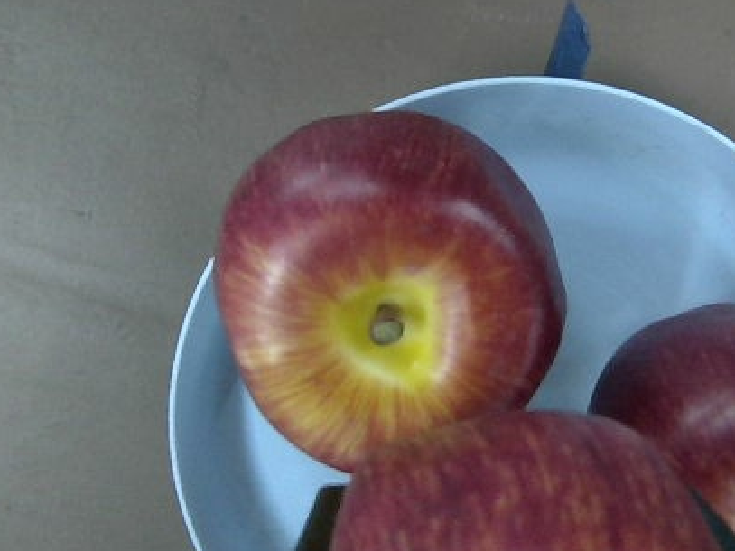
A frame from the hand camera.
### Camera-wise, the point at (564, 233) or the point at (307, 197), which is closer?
the point at (307, 197)

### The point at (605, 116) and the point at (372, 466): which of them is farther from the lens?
the point at (605, 116)

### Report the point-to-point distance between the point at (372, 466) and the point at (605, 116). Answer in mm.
115 millimetres

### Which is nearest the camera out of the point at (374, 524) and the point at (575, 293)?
the point at (374, 524)

